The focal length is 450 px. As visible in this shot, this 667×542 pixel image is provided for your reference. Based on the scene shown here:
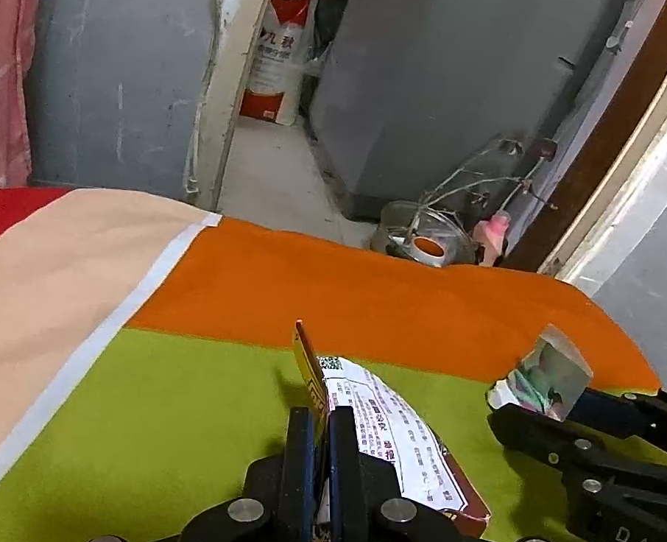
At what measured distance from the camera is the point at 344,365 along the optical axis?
0.141 m

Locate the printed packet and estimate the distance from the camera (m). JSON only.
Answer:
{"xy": [387, 435], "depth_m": 0.126}

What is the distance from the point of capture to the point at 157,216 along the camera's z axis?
21.1 cm

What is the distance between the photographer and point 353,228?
113.4 cm

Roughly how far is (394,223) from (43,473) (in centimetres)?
93.5

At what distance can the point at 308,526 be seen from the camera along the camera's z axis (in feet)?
0.251

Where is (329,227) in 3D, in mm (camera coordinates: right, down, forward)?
(-10, -106, 1110)

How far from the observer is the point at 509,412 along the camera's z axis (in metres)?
0.171

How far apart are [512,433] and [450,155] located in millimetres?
963

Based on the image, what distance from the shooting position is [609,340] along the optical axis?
0.242 metres

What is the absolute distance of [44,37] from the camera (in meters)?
0.387

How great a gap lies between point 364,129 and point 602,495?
1.019 m

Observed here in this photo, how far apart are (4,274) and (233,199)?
95.7 cm

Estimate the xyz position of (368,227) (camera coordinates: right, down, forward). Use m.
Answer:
(0.089, -0.110, 1.145)

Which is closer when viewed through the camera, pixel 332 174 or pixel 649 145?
pixel 649 145

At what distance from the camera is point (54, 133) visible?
475 mm

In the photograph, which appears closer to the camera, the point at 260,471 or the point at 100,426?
the point at 260,471

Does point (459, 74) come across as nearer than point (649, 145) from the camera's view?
No
